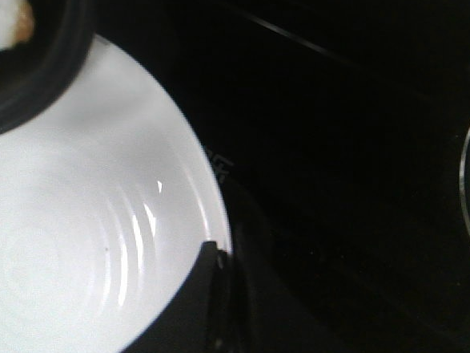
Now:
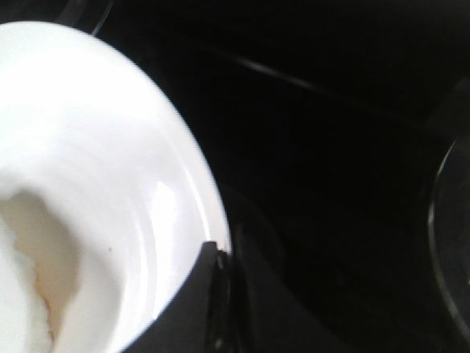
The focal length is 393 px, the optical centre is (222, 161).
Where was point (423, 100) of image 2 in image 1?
[467, 48]
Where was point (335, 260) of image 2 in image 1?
[360, 197]
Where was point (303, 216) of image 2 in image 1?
[333, 152]
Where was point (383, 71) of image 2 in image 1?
[431, 15]
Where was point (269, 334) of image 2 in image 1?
on the gripper
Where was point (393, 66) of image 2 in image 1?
[441, 10]
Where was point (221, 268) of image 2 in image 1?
on the gripper
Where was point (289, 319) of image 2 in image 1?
on the gripper
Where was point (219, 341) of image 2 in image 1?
on the gripper
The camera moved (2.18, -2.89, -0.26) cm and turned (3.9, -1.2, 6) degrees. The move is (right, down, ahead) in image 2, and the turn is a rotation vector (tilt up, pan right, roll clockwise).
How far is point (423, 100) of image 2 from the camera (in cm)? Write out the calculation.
Match in image 1: (467, 48)
Lens distortion: small
Without the rotation = (467, 48) rotated by (-3.9, 1.2, -6) degrees = (462, 50)
Shift in y = 50 − 100 = -50 px
Pixels from centre = 50 − 161 = -111 px
Depth = (focal length × move down − pixels from centre × move ahead) / shift = (393 × (-2.89) − (-111) × (-0.26)) / (-50) = (-1135.77 − 28.86) / (-50) = -1164.63 / (-50) = 23.3 cm
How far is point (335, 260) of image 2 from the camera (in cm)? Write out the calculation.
Match in image 1: (360, 197)
Lens distortion: small
Without the rotation = (360, 197) rotated by (-3.9, 1.2, -6) degrees = (375, 209)
Shift in y = 209 − 260 = -51 px
Pixels from centre = 209 − 161 = 48 px
Depth = (focal length × move down − pixels from centre × move ahead) / shift = (393 × (-2.89) − 48 × (-0.26)) / (-51) = (-1135.77 − (-12.48)) / (-51) = -1123.29 / (-51) = 22.0 cm
